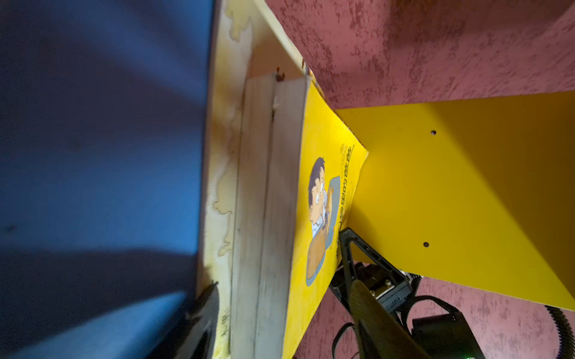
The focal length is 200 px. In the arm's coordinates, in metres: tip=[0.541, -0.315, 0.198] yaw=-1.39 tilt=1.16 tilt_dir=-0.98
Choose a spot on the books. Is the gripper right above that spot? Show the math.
Books: pixel (323, 139)
Going straight down, the gripper lands at: (276, 292)
Offset right in the image ≈ 0.039 m
Offset up in the image ≈ 0.069 m
Image right, in the arm's axes = (cos(yaw), sin(yaw)) = (cos(-1.39), sin(-1.39)) = (0.180, -0.984)
Image up, in the arm's axes = (-sin(yaw), cos(yaw)) = (0.984, 0.180)
Move = offset right × image right + offset up × image up = 0.039 × (0.180, -0.984) + 0.069 × (0.984, 0.180) = (0.075, -0.026) m
Target = tip + move = (0.541, -0.315) + (0.075, -0.026) = (0.616, -0.341) m
Length of the move = √(0.075² + (-0.026)²) = 0.079 m
Lined up (within 0.02 m)? 0.079 ≥ 0.02, so no
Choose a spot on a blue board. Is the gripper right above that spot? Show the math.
Blue board: pixel (94, 155)
Going straight down, the gripper lands at: (276, 292)
Offset right in the image ≈ -0.050 m
Offset up in the image ≈ 0.060 m
Image right, in the arm's axes = (cos(yaw), sin(yaw)) = (cos(-1.39), sin(-1.39)) = (0.180, -0.984)
Image up, in the arm's axes = (-sin(yaw), cos(yaw)) = (0.984, 0.180)
Move = offset right × image right + offset up × image up = -0.050 × (0.180, -0.984) + 0.060 × (0.984, 0.180) = (0.050, 0.060) m
Target = tip + move = (0.541, -0.315) + (0.050, 0.060) = (0.591, -0.255) m
Length of the move = √(0.050² + 0.060²) = 0.078 m
Lined up (within 0.02 m)? 0.078 ≥ 0.02, so no
